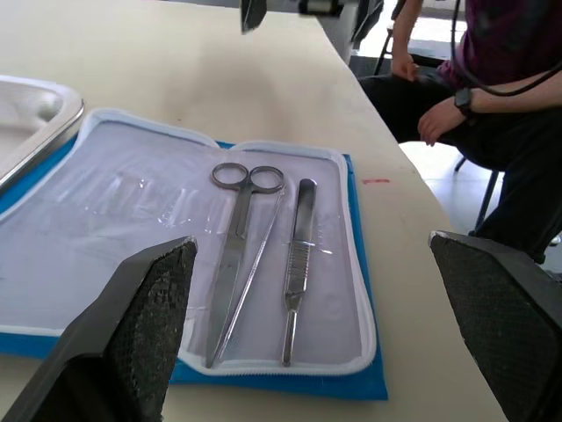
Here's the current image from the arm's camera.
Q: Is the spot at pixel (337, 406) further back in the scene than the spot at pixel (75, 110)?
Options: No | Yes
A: No
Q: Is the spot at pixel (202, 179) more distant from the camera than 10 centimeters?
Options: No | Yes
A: Yes
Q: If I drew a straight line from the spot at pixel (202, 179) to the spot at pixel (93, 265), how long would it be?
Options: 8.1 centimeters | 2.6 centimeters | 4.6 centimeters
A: 8.1 centimeters
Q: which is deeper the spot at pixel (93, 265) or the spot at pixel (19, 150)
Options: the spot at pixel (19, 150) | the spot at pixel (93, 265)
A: the spot at pixel (19, 150)
